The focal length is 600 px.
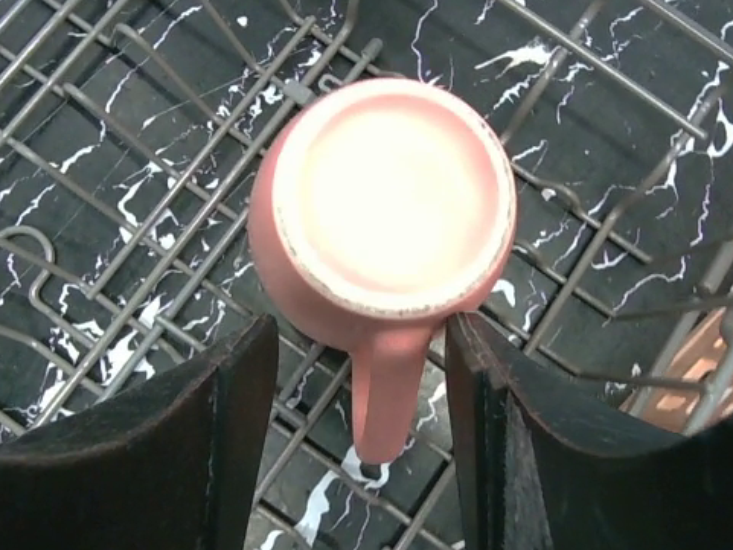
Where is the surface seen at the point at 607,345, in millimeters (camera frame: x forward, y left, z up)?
(248, -101, -29)

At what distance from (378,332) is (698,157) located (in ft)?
0.655

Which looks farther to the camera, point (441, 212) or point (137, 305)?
point (137, 305)

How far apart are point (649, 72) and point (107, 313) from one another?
0.849 ft

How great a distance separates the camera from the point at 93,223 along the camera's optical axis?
251mm

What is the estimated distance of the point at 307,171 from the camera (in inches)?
5.44

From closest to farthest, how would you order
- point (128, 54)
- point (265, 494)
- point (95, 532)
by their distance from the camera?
point (95, 532)
point (265, 494)
point (128, 54)

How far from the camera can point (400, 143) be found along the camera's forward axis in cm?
14.3

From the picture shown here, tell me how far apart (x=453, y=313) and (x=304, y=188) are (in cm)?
4.5

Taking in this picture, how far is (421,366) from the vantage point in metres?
0.154

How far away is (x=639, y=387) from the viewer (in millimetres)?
242

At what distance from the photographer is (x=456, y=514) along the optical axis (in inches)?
9.40

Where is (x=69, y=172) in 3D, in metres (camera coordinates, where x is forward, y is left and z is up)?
(0.254, 0.124, 0.043)

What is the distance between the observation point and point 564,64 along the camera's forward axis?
0.867ft

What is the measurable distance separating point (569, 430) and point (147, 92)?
9.51 inches

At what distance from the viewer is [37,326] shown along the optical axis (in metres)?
0.246

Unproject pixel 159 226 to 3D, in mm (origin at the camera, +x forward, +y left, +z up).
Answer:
(251, 85, 20)

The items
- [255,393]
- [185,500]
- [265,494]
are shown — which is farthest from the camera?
[265,494]

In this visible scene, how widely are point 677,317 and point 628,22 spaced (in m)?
0.137

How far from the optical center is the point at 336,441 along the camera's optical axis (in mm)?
242

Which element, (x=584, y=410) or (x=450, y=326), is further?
(x=450, y=326)

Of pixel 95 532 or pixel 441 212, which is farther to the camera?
pixel 441 212
